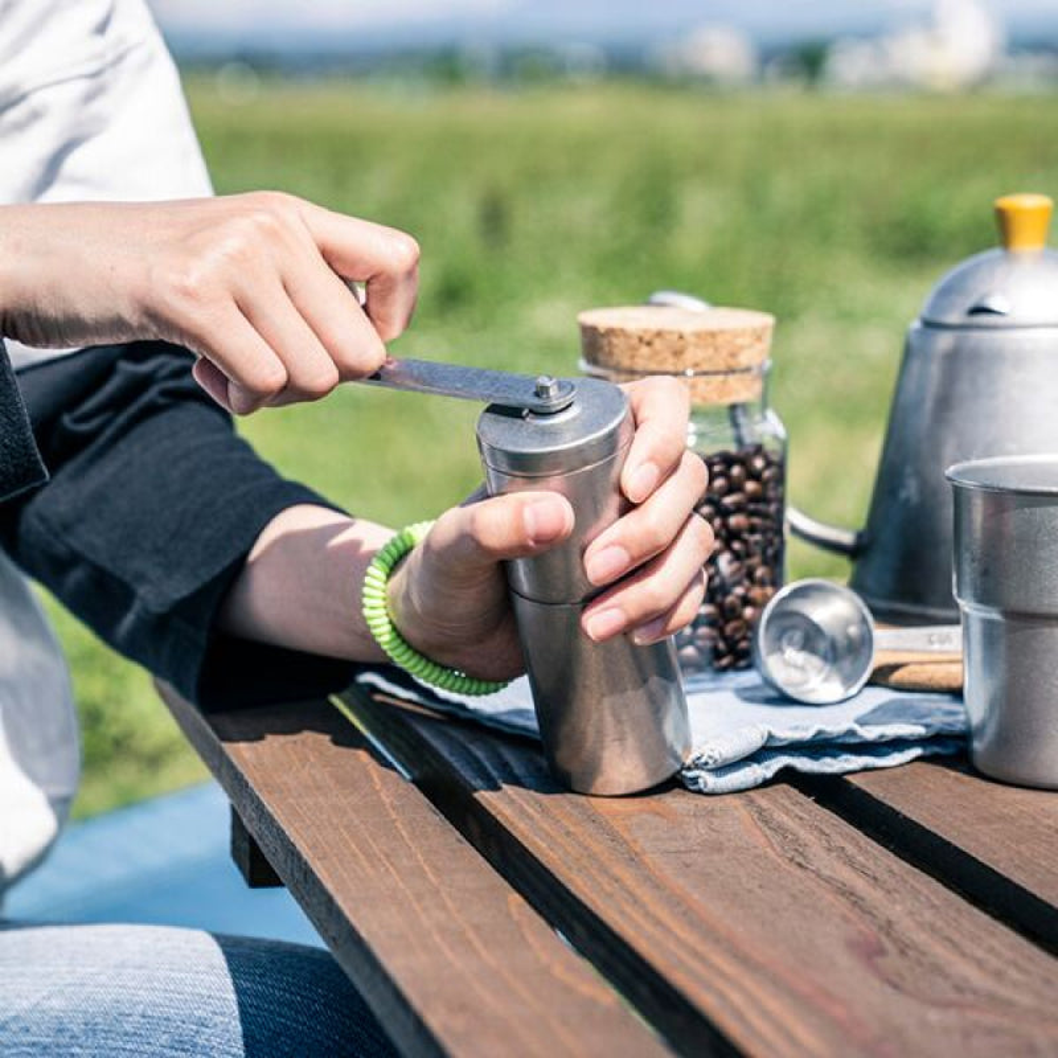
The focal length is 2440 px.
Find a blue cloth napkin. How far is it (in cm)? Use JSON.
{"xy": [755, 725], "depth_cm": 90.0}
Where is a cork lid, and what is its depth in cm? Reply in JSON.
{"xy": [680, 348], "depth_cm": 100.9}
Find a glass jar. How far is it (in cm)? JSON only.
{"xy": [724, 451], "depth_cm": 103.9}
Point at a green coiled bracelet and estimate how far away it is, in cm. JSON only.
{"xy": [390, 631], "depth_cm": 94.4}
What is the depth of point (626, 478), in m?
0.830
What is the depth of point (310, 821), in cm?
85.8
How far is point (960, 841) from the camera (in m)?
0.826
